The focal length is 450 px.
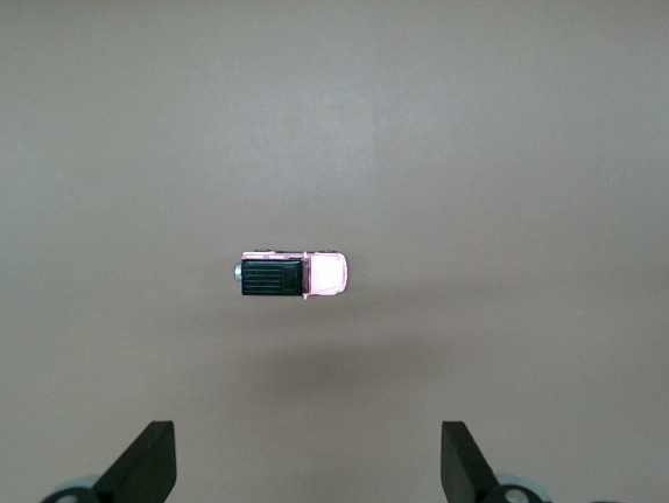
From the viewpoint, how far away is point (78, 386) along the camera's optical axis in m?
0.585

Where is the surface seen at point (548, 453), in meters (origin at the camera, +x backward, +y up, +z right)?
(-0.595, -0.270, 0.287)

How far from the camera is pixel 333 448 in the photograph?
1.953 ft

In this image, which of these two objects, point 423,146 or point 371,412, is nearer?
point 423,146

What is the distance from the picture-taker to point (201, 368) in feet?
1.909

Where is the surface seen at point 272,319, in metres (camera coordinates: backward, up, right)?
(-0.574, -0.086, -0.079)

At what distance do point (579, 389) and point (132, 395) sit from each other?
0.586 m

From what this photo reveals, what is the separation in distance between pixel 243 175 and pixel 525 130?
0.345 metres

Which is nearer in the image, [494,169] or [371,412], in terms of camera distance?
[494,169]

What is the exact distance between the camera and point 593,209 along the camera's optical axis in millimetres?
554

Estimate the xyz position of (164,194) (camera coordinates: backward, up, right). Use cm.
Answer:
(-55.3, 7.0, -20.7)

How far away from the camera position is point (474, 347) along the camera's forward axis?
57.7 centimetres

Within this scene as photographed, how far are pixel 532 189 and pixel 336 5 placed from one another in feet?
1.050

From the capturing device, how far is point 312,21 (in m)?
0.527

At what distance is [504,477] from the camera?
0.599 meters

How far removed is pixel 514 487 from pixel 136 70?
0.577m

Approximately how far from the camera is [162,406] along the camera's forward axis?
588 millimetres

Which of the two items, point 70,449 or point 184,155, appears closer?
point 184,155

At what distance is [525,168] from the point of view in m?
0.548

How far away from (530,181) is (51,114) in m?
0.584

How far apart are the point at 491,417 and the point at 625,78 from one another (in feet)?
1.477
